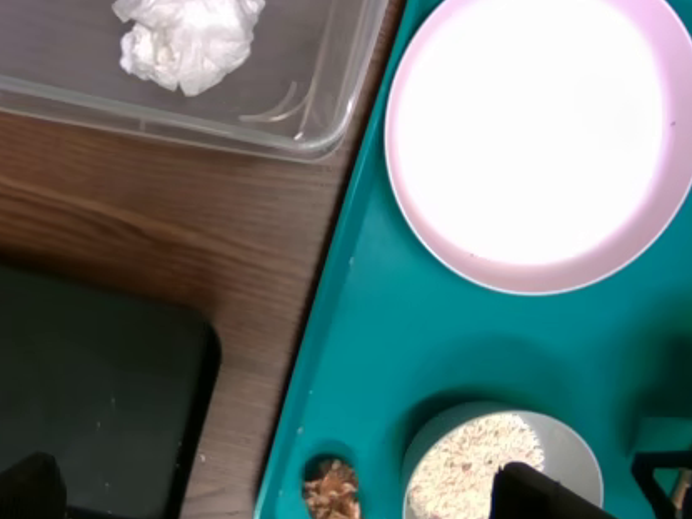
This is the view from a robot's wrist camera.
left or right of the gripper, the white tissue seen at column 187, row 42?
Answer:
Left
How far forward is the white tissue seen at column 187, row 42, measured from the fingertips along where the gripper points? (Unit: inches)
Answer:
9.1 in
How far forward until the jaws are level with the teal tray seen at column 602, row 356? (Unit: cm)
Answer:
23.0 cm
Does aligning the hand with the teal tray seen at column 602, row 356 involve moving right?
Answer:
Yes
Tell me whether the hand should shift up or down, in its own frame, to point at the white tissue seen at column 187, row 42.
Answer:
Up
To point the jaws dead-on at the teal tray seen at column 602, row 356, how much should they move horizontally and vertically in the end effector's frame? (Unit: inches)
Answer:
8.4 in to the right, 4.8 in down
